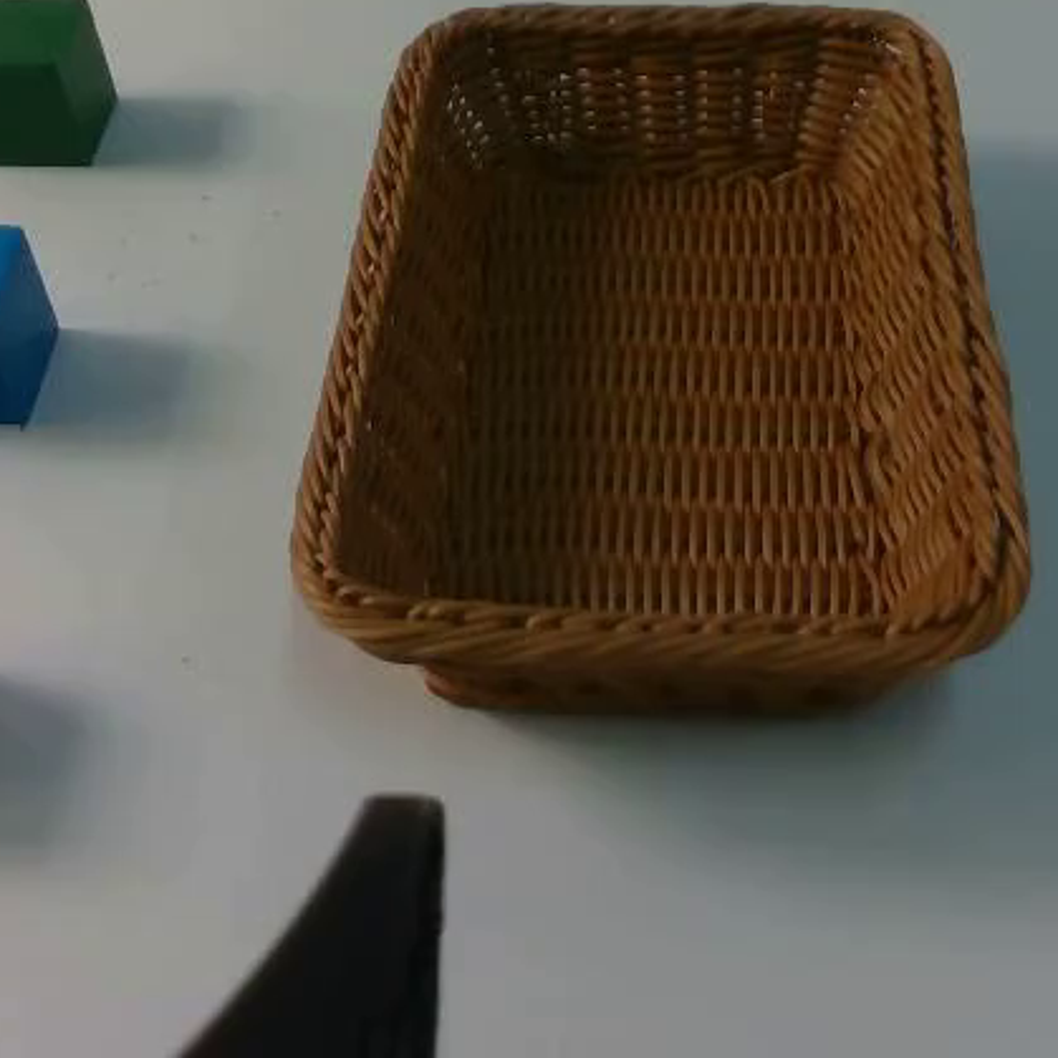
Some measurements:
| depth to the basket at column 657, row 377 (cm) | 53.7 |
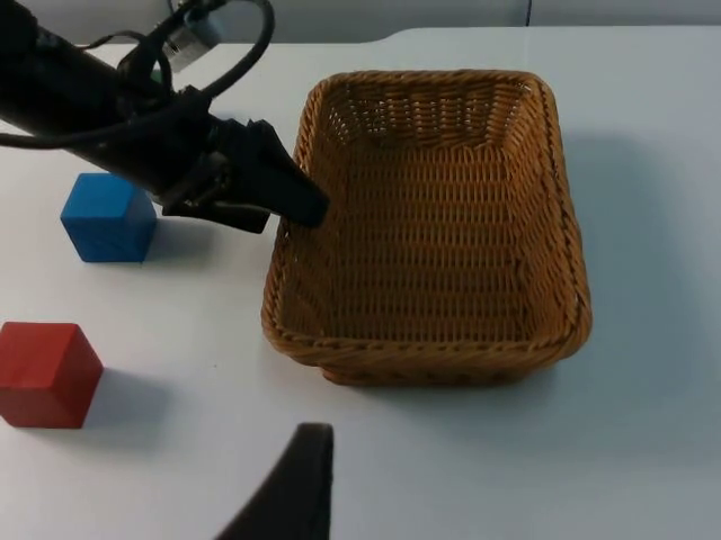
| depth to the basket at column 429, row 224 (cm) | 54.5 |
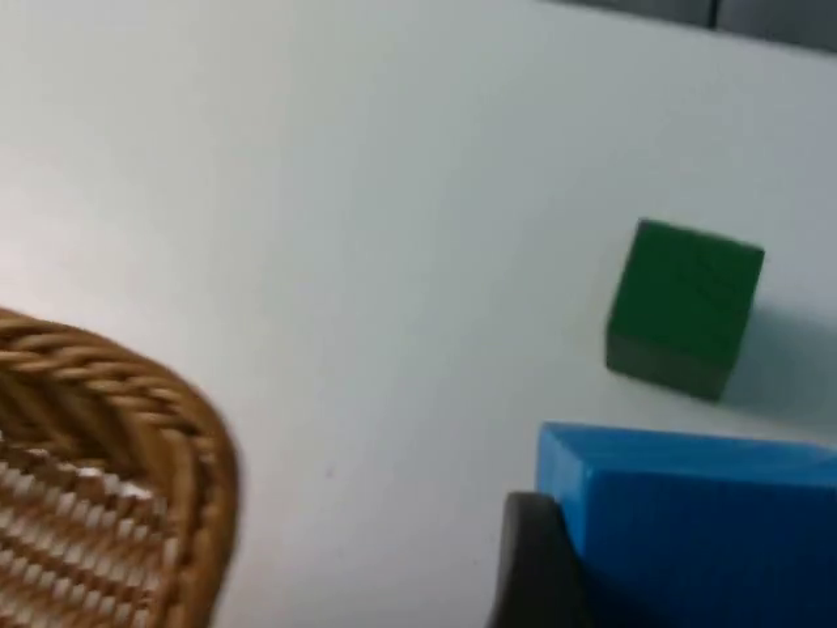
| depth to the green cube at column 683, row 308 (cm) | 30.9 |
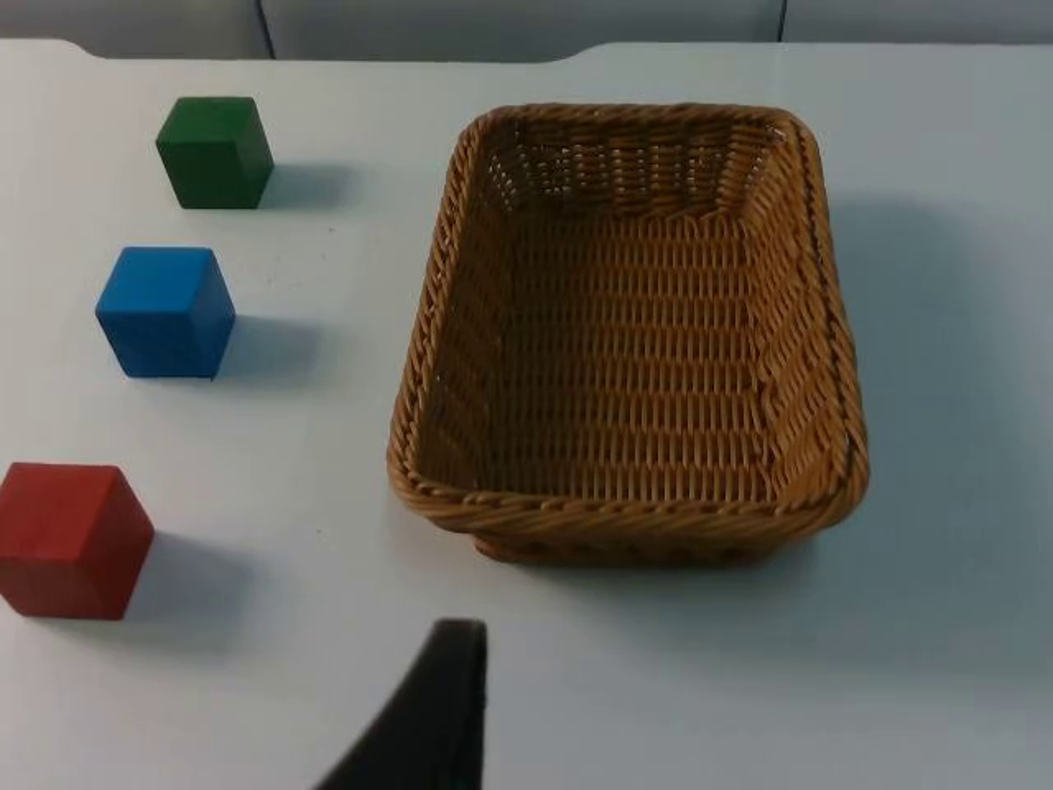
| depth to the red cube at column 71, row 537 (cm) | 41.2 |
